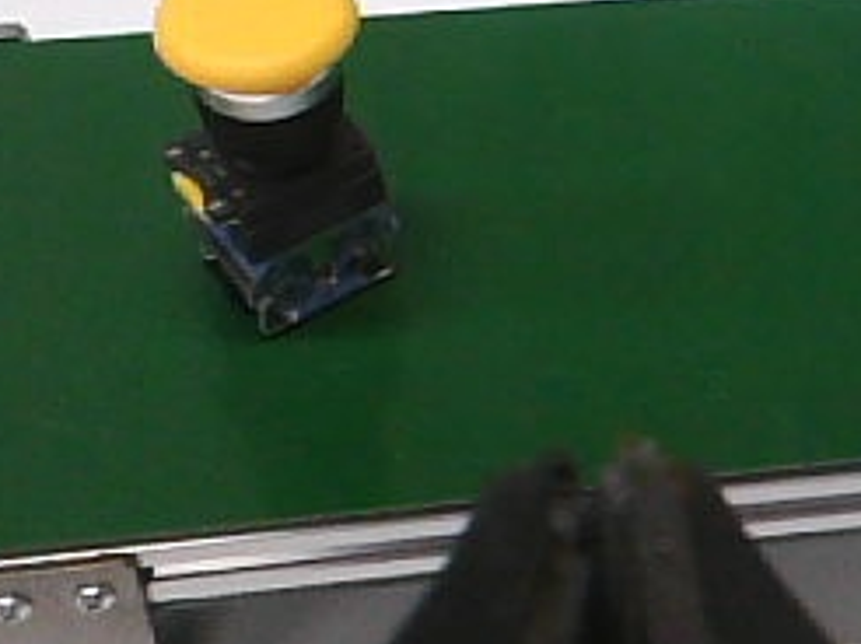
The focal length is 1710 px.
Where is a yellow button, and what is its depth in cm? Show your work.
Position in the image: (253, 19)
Edges: (159, 21), (358, 21)
Apparent size = 358 − 159 = 199 px
True size ≈ 3.7 cm
Distance from the camera = focal length × true size / apparent size = 1710 × 3.7 / 199 = 31.8 cm
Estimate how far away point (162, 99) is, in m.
0.409
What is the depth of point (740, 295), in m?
0.370
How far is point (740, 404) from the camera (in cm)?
34.9
